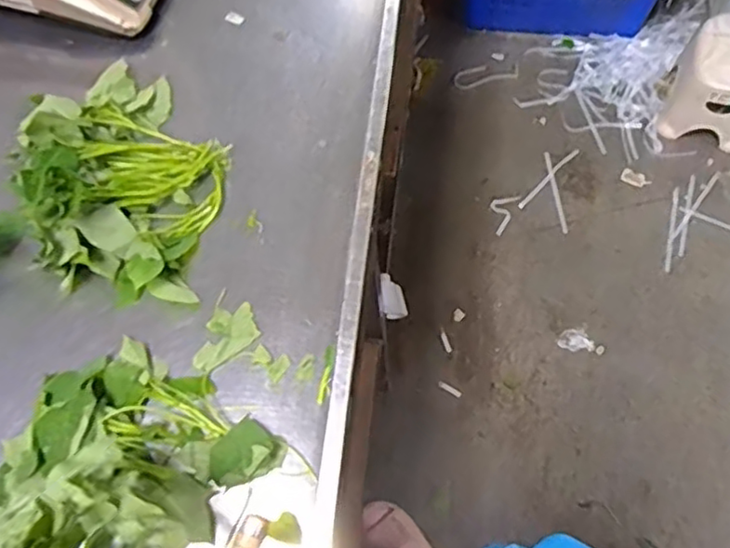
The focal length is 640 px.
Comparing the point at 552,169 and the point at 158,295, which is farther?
the point at 552,169

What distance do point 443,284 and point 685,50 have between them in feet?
2.927

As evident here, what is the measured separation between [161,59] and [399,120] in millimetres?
495

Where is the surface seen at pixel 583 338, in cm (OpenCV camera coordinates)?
(51.9, 15.2, 147.0)

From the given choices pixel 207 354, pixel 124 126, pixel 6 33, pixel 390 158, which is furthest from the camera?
pixel 390 158

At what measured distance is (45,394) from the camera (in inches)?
28.36

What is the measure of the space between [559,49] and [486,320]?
80.8cm

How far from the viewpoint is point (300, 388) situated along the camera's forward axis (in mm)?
721

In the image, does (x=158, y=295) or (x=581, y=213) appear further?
(x=581, y=213)

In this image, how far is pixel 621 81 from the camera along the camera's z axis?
1707mm

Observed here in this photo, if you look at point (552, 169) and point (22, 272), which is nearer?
point (22, 272)

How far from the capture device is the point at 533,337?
1.489 meters

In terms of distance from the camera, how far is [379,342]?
3.542 ft

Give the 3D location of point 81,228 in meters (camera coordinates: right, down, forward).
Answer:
(-0.312, -0.049, 0.753)

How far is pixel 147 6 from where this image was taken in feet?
3.027

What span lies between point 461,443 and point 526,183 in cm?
68.2

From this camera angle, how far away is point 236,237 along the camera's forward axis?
2.617 ft

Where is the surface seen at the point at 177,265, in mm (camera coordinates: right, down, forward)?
(-215, -8, 774)

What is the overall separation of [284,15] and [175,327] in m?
0.471

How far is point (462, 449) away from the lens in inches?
55.33

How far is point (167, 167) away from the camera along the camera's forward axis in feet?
2.712

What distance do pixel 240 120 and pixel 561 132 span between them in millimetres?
1071

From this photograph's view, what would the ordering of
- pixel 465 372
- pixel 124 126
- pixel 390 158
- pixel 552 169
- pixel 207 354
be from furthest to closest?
pixel 552 169, pixel 465 372, pixel 390 158, pixel 124 126, pixel 207 354
